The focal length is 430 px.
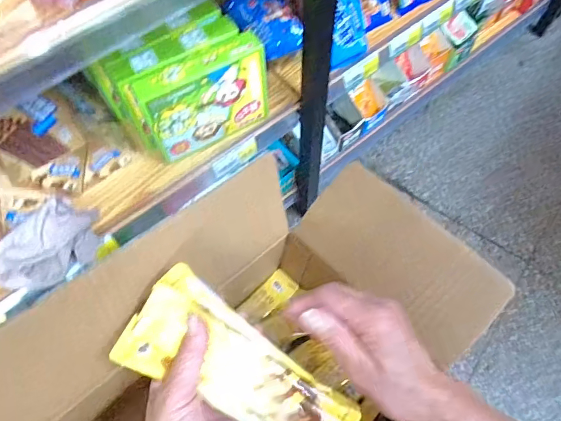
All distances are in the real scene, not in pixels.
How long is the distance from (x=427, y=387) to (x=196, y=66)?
436 millimetres

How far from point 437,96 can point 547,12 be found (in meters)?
0.383

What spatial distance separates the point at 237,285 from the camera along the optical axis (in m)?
0.510

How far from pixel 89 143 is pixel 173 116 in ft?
0.389

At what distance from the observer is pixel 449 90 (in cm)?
117.5

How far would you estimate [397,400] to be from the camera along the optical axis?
300 millimetres

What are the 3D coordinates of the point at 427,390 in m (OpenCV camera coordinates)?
(0.103, 0.126, 0.304)

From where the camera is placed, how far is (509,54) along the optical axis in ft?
3.954

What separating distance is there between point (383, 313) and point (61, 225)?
1.369 feet

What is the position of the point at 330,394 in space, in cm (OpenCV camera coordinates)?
(3.8, 14.0, 32.9)

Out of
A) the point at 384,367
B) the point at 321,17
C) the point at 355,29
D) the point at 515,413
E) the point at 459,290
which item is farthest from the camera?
the point at 515,413

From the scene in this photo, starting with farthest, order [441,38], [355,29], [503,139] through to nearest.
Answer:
1. [503,139]
2. [441,38]
3. [355,29]

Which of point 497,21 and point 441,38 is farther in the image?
point 497,21

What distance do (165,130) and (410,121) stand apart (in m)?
0.753

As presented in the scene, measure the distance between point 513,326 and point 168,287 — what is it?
84.3 centimetres

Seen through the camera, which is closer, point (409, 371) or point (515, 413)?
point (409, 371)

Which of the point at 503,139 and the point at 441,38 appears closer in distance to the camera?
the point at 441,38

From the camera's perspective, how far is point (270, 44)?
2.192 ft

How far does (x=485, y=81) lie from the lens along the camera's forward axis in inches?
46.31

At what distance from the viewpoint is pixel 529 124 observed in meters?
1.132

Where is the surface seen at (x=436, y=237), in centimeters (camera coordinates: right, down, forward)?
(14.8, 2.6, 41.3)

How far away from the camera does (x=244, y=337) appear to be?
0.329 meters

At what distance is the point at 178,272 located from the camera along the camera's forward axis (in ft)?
1.060
